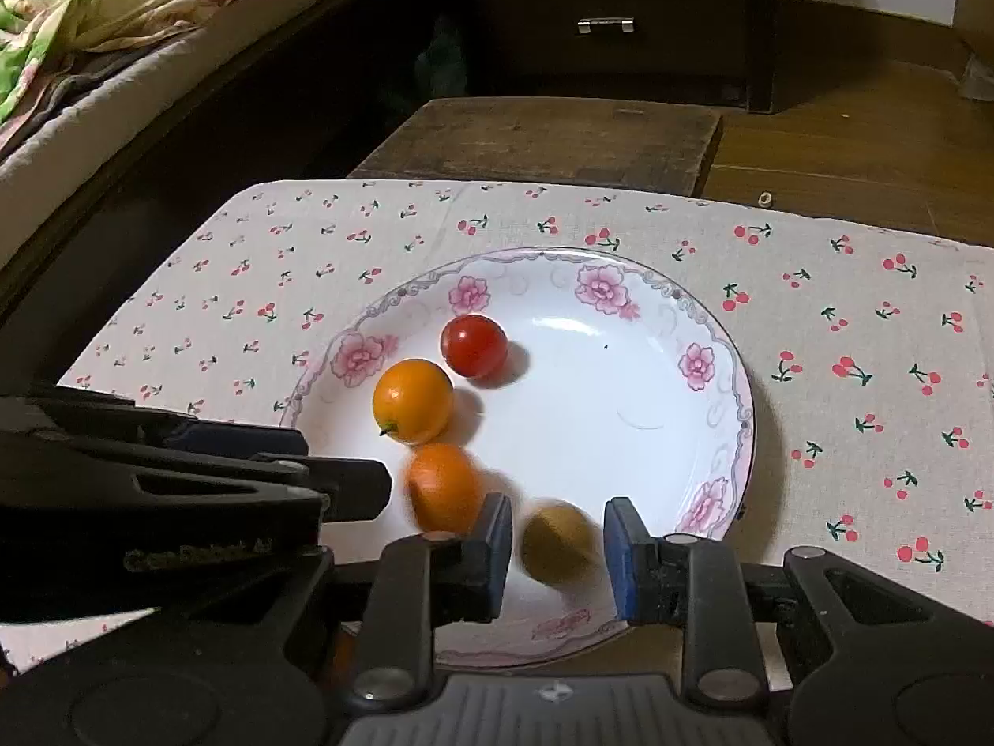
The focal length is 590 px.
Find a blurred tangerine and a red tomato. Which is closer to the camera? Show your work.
Blurred tangerine: at (441, 486), depth ~ 18.9 cm
Red tomato: at (475, 346), depth ~ 24.4 cm
Depths: 18.9 < 24.4
Closer: blurred tangerine
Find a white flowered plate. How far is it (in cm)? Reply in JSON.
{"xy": [708, 370], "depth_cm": 21.8}
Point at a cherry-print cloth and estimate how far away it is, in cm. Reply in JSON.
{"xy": [905, 370], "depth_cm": 23.0}
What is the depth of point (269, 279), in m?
0.352
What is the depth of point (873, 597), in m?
0.074
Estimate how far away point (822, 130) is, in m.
0.867
